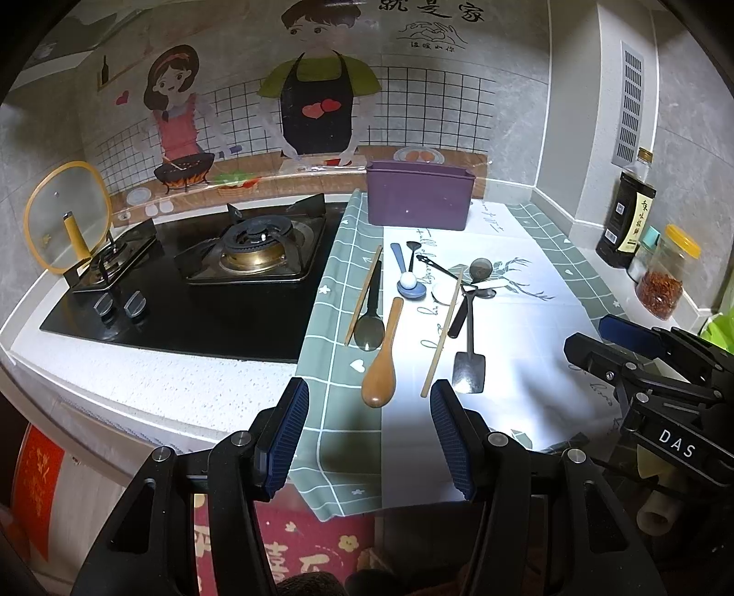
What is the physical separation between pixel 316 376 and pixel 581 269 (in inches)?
18.61

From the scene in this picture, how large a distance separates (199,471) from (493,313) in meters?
0.335

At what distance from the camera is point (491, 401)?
0.235 metres

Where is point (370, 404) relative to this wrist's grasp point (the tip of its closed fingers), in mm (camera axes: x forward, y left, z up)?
(108, -2, -48)

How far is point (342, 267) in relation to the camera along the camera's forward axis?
0.377 meters

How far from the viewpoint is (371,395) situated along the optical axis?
24.3 cm

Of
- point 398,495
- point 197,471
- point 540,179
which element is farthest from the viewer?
point 540,179

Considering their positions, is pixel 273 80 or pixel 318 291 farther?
pixel 273 80

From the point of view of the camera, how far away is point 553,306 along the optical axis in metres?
0.333

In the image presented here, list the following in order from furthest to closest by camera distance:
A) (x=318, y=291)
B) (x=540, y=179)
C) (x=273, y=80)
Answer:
1. (x=540, y=179)
2. (x=273, y=80)
3. (x=318, y=291)

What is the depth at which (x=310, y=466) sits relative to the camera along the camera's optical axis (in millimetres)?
199

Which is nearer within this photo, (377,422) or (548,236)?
(377,422)

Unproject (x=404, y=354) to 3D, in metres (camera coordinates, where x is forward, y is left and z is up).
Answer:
(0.284, -0.037, -0.045)

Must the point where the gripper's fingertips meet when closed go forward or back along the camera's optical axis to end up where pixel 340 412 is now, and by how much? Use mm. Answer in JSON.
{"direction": "forward", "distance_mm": 101}

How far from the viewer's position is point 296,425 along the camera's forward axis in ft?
0.312

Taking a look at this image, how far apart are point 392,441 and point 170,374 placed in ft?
0.825

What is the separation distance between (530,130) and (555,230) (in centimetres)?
26.4

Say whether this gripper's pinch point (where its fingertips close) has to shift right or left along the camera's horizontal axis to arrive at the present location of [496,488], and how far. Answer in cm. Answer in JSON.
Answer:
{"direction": "right", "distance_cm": 3.2}

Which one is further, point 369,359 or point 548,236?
point 548,236

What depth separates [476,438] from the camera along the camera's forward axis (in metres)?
0.075

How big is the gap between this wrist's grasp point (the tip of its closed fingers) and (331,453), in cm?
10.9

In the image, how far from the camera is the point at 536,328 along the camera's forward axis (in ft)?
1.002

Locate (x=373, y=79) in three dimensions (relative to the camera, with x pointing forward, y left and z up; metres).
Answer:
(0.456, -0.011, 0.495)

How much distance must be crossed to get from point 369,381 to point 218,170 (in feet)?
2.191

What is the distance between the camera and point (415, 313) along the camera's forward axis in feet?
1.079

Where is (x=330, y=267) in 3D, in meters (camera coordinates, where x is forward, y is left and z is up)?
(0.369, 0.049, 0.057)

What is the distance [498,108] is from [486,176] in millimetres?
179
